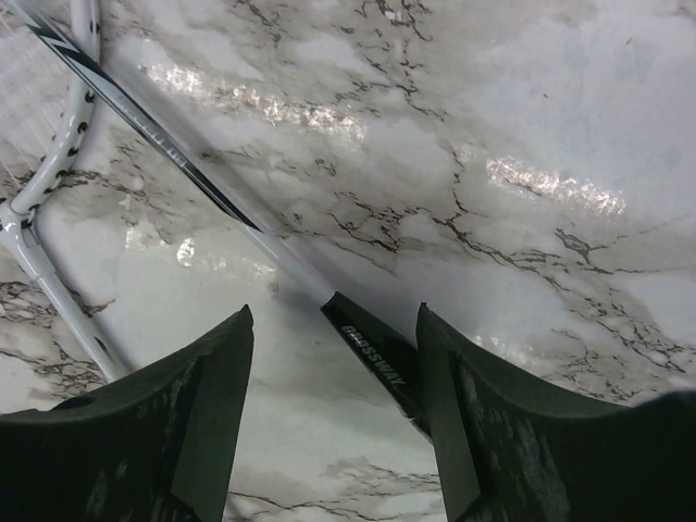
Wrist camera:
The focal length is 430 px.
[request] How far do you reckon the surface at 654,44 is from the surface at 412,16?
[A] 2.8 inches
[B] 1.7 inches
[C] 4.6 inches
[reply] A
[request] What's the z-distance of the surface at 364,424 from the camera?
[A] 7.0 inches
[B] 10.2 inches
[reply] A
[request] What's the as-the-crow-flies distance from the surface at 512,179 to the surface at 362,165?
[A] 2.0 inches
[B] 4.3 inches
[reply] A
[request] I'd like the distance from the camera to the surface at 512,179.
[A] 14.3 inches
[B] 8.9 inches
[C] 5.5 inches
[reply] C
